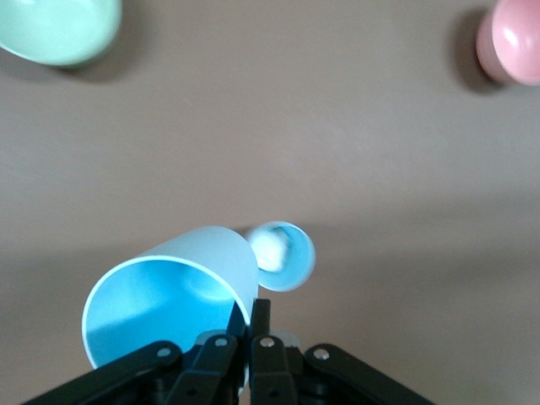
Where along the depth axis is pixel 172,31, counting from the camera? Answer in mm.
394 mm.
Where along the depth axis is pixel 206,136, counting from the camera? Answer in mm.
412 mm.
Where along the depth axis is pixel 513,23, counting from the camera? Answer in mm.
483 mm.
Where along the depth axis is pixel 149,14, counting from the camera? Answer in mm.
386 mm.
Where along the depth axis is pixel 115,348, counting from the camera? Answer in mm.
152 mm.
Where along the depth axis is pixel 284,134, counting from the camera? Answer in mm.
434 mm.
